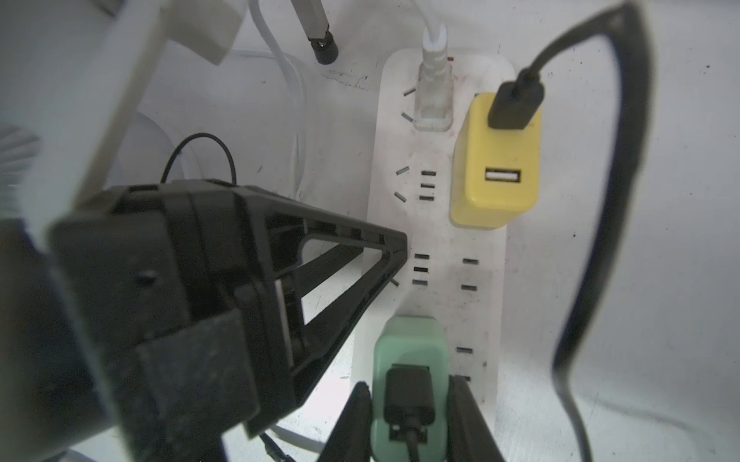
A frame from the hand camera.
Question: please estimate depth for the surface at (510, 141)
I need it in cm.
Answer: About 9.1cm from the camera.

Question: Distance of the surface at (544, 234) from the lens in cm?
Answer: 16.2cm or so.

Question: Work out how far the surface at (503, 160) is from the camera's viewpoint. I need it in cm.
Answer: I'd say 9.0cm.

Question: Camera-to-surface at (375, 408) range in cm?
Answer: 7.6cm or so.

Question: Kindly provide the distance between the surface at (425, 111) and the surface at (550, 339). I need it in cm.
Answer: About 14.4cm apart.

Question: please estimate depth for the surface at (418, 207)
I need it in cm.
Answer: The camera is 14.0cm from the surface at (418, 207).

